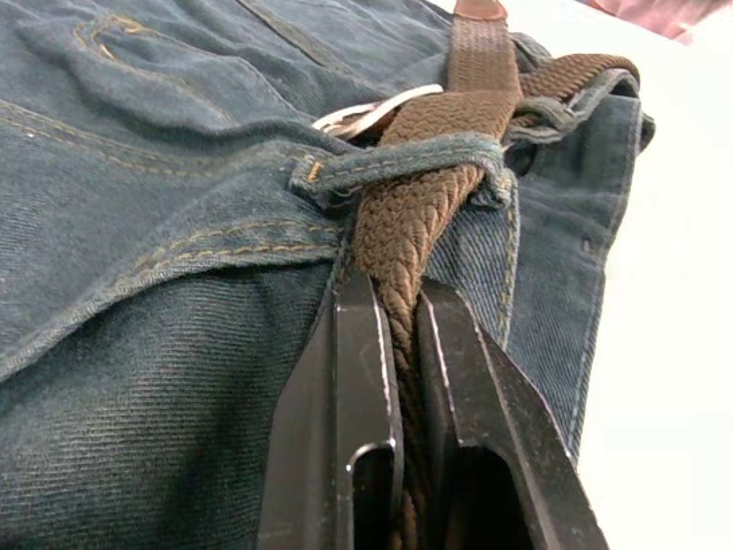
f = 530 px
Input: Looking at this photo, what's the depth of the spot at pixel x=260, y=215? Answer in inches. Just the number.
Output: 4.3
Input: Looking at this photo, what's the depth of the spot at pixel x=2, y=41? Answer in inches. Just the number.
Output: 6.7
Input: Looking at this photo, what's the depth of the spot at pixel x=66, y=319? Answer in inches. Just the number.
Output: 3.6
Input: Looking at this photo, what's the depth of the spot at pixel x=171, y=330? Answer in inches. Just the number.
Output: 3.7
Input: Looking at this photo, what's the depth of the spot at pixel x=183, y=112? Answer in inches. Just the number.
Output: 6.1
